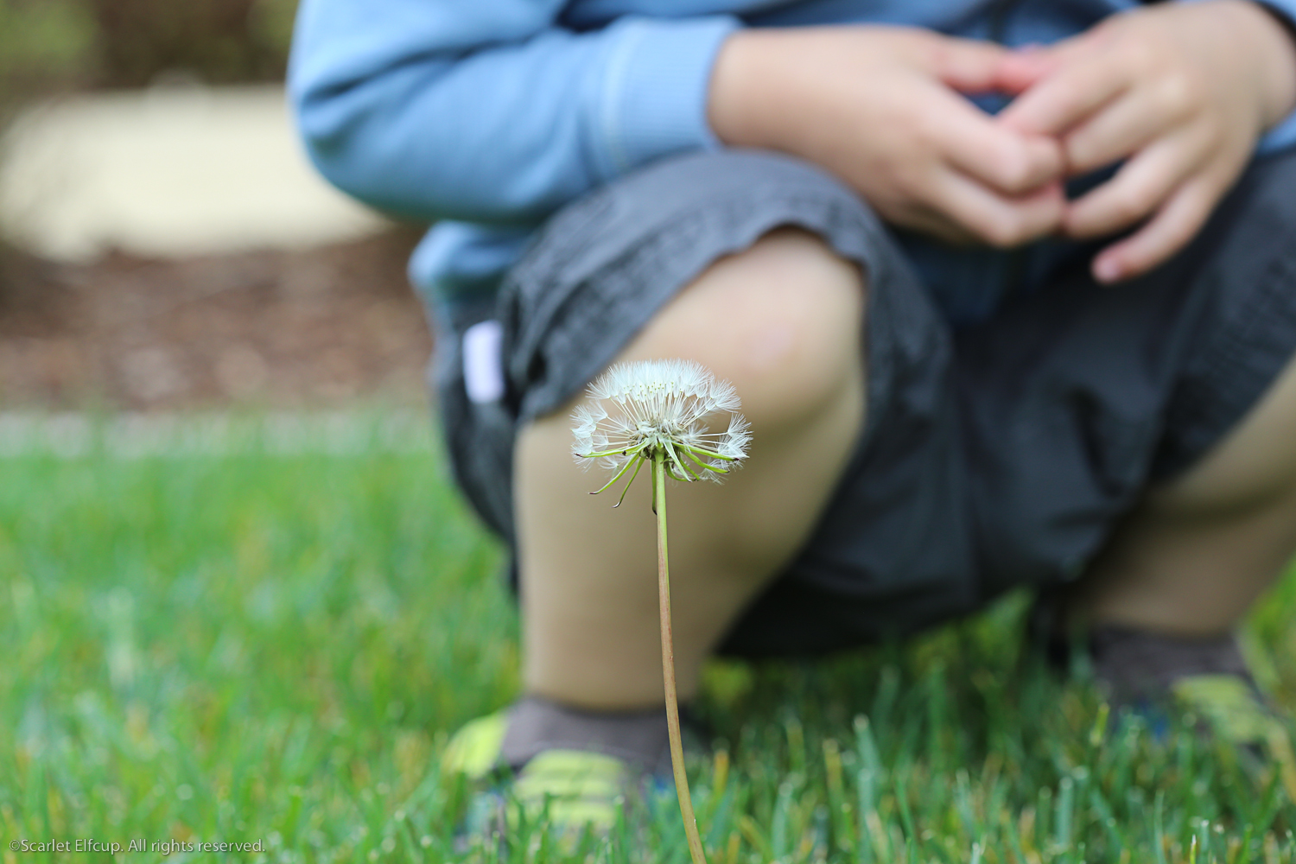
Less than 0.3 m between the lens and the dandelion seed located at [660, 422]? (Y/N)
N
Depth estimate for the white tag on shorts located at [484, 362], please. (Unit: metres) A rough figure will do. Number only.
0.66
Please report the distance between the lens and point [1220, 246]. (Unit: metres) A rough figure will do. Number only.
0.68
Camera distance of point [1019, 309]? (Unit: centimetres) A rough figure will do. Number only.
73
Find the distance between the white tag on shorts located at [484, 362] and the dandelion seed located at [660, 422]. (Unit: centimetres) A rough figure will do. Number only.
22
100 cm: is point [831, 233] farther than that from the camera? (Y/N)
N
